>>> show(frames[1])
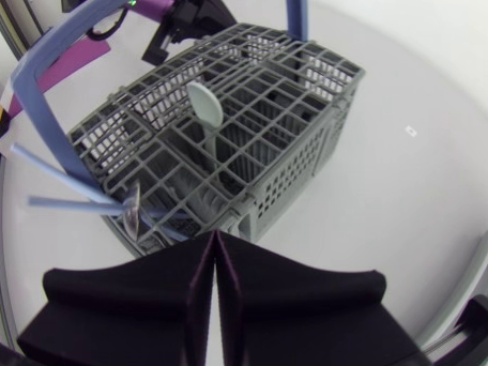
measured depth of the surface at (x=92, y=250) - 0.231 m
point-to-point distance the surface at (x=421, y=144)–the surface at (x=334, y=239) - 0.206 m
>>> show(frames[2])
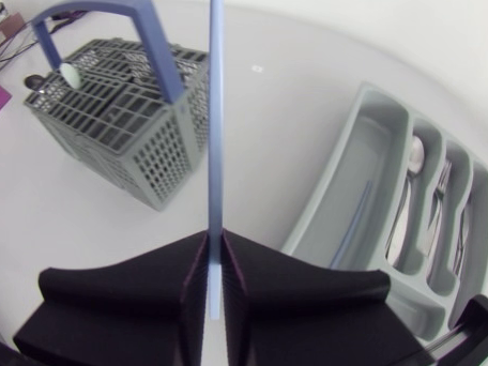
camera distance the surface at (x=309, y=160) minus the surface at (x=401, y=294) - 0.105 m
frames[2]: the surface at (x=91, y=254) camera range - 0.241 m
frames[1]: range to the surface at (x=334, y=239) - 0.228 m
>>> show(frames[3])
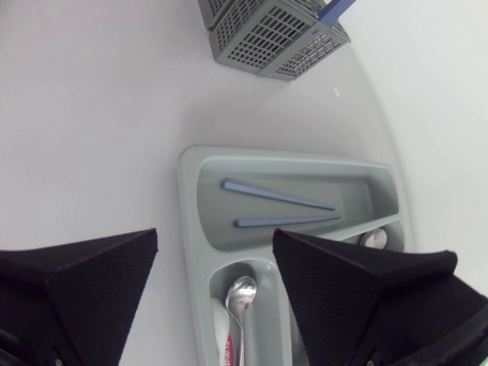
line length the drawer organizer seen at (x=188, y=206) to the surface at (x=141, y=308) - 0.090 m
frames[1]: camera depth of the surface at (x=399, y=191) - 0.248 m
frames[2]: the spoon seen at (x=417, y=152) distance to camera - 0.289 m
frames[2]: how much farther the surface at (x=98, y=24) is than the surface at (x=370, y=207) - 0.287 m
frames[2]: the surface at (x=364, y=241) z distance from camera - 0.242 m
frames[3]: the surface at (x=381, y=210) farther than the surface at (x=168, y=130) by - 0.153 m
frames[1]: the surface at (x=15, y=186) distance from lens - 0.286 m
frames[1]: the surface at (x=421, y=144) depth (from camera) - 0.279 m
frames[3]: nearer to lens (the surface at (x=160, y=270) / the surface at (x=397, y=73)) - the surface at (x=160, y=270)
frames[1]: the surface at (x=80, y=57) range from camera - 0.482 m
